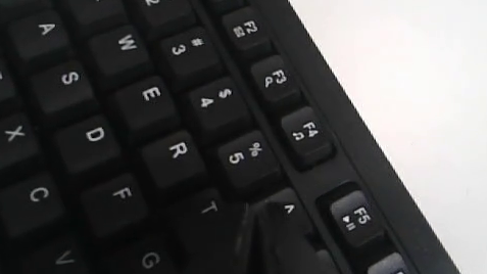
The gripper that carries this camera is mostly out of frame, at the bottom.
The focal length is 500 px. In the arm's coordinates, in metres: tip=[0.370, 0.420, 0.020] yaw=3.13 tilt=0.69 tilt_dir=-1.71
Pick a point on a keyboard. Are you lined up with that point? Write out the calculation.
Keyboard: pixel (128, 83)
Spot straight below the gripper: (247, 268)
Error right in the picture ≈ -0.036 m
Error up in the picture ≈ 0.052 m
Picture right, in the arm's axes = (cos(yaw), sin(yaw)) = (cos(3.13), sin(3.13)) = (-1.000, 0.012)
Picture up, in the arm's axes = (-sin(yaw), cos(yaw)) = (-0.012, -1.000)
Move = error right · picture right + error up · picture up = -0.036 · (-1.000, 0.012) + 0.052 · (-0.012, -1.000) = (0.035, -0.052) m
New position = tip + move = (0.370, 0.420) + (0.035, -0.052) = (0.405, 0.368) m
Length of the move = √(0.035² + (-0.052)²) = 0.063 m
Lined up (within 0.02 m)? 0.063 ≥ 0.02, so no
